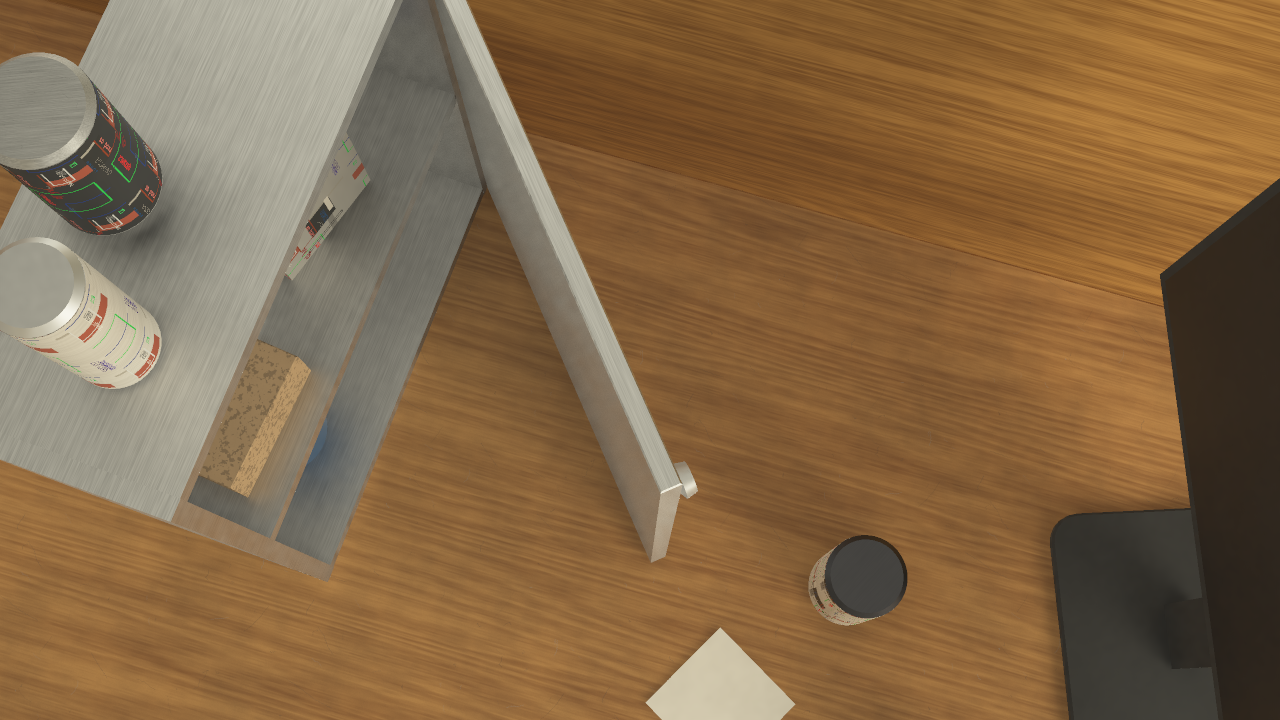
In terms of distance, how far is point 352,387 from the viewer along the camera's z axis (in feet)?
4.330

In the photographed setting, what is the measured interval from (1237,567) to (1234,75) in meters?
0.391

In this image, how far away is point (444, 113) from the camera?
114.4cm

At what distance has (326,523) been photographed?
50.90 inches

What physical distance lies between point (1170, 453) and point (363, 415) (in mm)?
720

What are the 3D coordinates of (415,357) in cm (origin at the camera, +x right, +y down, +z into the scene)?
(-20.1, -0.2, 133.1)

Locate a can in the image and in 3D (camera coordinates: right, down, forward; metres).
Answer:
[858, 580], at (0.173, 0.175, 1.177)

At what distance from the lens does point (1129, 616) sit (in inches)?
50.51

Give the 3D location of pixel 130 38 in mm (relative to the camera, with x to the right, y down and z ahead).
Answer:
(-316, -199, 921)

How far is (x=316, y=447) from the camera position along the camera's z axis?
1.291 meters

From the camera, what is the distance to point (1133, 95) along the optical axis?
1.261m

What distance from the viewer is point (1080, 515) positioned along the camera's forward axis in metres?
1.302

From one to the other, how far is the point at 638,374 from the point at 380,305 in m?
0.241

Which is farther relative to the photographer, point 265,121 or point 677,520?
point 677,520

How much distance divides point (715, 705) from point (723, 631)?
6.3cm

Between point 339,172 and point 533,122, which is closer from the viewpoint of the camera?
point 339,172

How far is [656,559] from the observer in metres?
1.289

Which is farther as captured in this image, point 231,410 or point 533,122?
point 533,122
